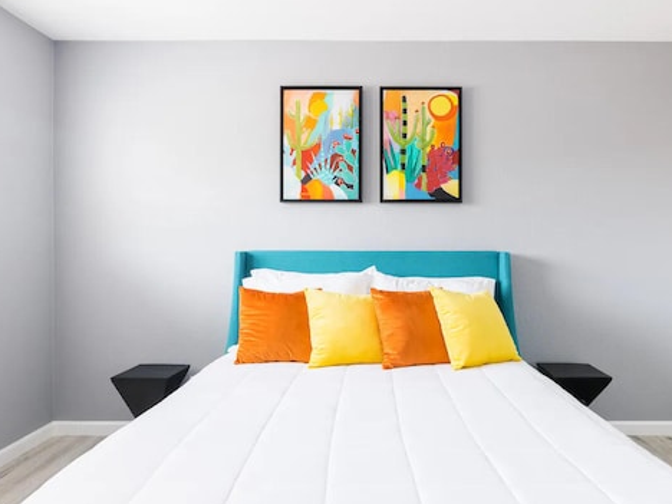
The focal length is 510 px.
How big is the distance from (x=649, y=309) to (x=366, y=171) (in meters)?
2.07

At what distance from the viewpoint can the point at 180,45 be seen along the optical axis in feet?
11.3

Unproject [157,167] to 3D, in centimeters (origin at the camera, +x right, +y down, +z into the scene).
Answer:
(-116, -55, 343)

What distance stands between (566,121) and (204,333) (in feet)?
9.03

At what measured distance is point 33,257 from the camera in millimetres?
3297

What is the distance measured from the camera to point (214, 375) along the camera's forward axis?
244 centimetres

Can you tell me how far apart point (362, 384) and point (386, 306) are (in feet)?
1.72

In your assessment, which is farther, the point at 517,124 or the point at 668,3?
the point at 517,124

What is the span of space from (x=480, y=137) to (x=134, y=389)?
8.65 feet

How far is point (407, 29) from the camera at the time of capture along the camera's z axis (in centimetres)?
317

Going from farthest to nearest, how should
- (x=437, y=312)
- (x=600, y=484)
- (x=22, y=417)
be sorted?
1. (x=22, y=417)
2. (x=437, y=312)
3. (x=600, y=484)

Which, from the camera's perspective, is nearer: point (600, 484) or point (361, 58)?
point (600, 484)

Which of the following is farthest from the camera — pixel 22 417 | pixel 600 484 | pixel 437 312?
pixel 22 417

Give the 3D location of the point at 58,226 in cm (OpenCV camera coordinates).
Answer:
(-181, -17, 348)

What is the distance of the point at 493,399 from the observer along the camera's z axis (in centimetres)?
196

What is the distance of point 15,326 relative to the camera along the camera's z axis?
3.13 metres

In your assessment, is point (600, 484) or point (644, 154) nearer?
point (600, 484)

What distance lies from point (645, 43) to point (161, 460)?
144 inches

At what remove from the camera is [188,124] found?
11.2 ft

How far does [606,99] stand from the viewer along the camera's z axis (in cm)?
325

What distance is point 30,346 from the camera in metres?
3.26

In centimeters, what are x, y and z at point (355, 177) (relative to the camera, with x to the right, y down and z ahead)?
(13, -48, 331)

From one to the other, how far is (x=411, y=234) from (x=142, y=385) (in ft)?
6.11
